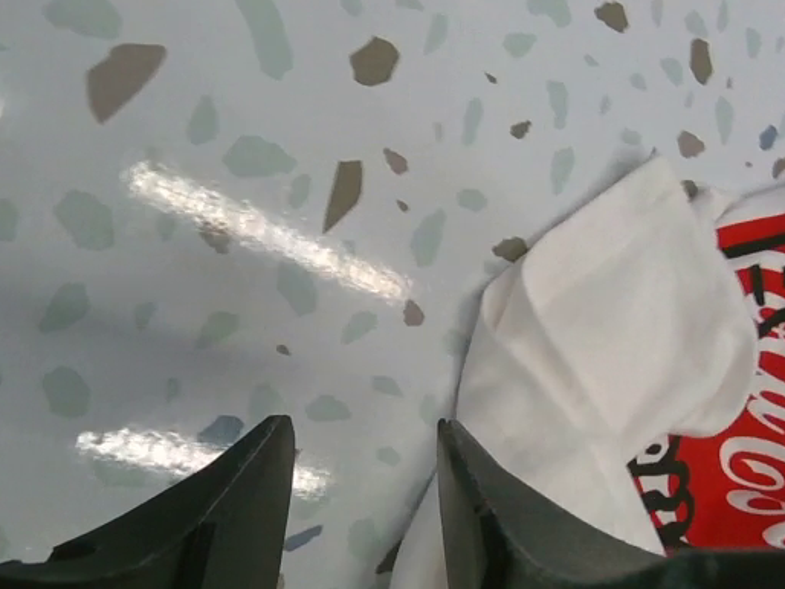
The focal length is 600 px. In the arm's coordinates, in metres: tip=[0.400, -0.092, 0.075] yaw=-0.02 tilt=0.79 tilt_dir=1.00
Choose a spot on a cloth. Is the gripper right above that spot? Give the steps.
Cloth: pixel (616, 337)
Going straight down, the gripper lands at: (281, 371)
Error right in the picture: about 0.137 m
Error up in the picture: about 0.004 m
Picture right, in the arm's axes = (cos(yaw), sin(yaw)) = (cos(-0.02), sin(-0.02)) = (1.000, -0.020)
Picture up, in the arm's axes = (-sin(yaw), cos(yaw)) = (0.020, 1.000)
Move = error right * picture right + error up * picture up = 0.137 * (1.000, -0.020) + 0.004 * (0.020, 1.000) = (0.137, 0.001) m
New position = tip + move = (0.400, -0.092) + (0.137, 0.001) = (0.537, -0.091) m
Distance to move = sqrt(0.137^2 + 0.001^2) = 0.137 m
Lined up (within 0.02 m)? 0.137 >= 0.02, so no
